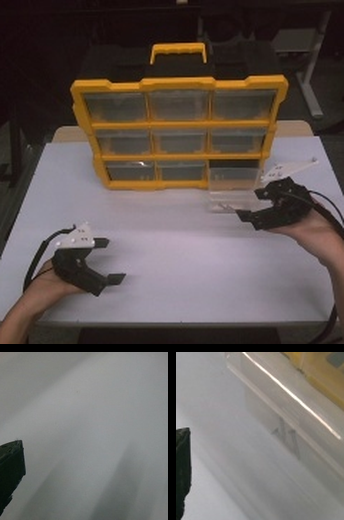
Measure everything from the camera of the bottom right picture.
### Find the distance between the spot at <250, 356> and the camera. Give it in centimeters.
14.8 cm

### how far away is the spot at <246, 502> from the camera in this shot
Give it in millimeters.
213 mm

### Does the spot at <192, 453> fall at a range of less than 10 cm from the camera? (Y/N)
N

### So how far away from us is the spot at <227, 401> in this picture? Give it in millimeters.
255 mm

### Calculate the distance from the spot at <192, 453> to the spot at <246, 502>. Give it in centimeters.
6.3 cm

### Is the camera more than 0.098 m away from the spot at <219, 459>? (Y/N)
Y

